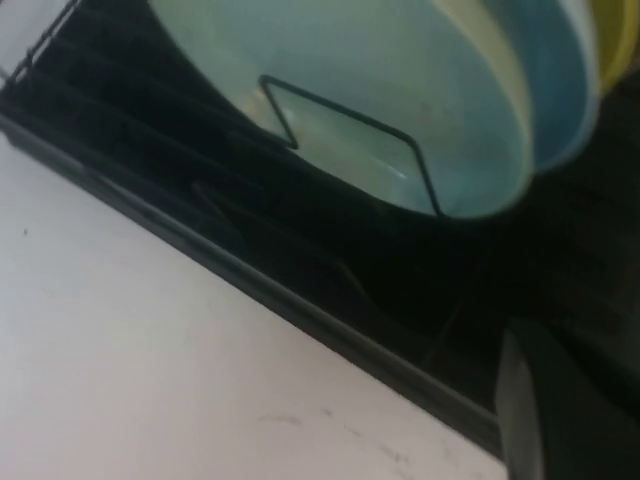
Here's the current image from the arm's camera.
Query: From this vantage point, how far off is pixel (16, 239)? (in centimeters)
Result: Looks like 42.6cm.
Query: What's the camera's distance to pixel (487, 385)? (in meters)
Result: Around 0.275m.
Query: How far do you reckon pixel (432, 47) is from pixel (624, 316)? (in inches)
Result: Best guess: 6.0in.
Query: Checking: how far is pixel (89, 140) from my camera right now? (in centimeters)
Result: Somewhere near 39.3cm.
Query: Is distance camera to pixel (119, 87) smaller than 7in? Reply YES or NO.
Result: NO
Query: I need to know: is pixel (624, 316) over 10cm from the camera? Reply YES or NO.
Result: YES
